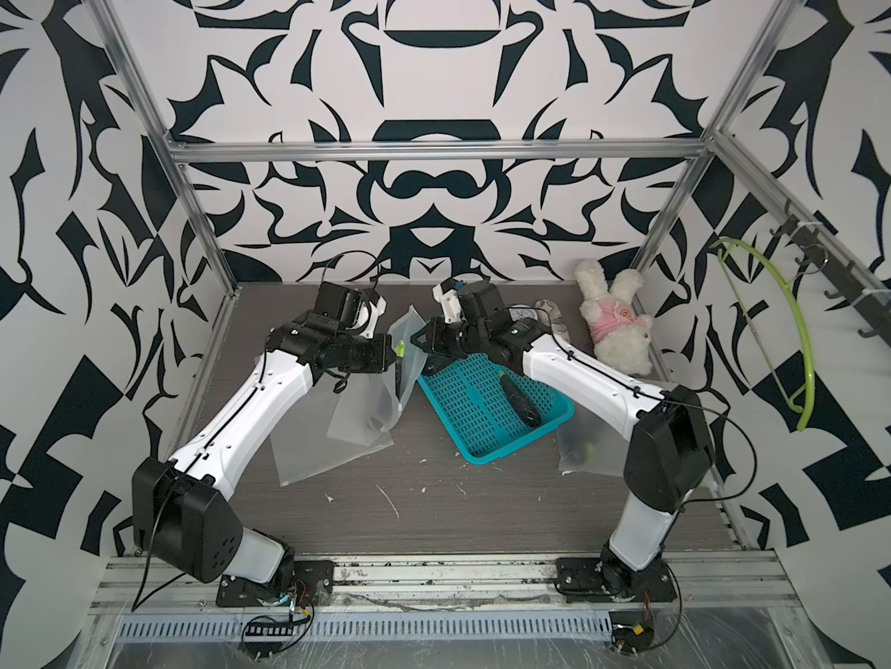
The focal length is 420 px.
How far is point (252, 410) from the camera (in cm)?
47.8
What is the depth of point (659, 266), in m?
1.144
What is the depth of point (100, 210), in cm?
75.6
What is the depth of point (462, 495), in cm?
85.5
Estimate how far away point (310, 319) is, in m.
0.617
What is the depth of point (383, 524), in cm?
82.3
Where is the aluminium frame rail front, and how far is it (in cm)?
(754, 586), 76.4 cm
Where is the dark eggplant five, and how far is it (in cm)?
(527, 409), 93.1 cm
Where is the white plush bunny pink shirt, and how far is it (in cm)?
(618, 330), 100.9 cm
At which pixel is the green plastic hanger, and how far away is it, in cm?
(803, 401), 67.6 cm
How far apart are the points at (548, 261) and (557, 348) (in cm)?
68.6
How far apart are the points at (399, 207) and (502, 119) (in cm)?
31.6
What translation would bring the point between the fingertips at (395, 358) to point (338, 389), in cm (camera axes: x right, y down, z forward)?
-8.7, 4.2, -12.4
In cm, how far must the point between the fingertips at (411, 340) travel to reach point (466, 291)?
21.0
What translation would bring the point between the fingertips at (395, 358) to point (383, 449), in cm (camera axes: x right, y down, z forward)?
-3.0, 20.3, 10.8
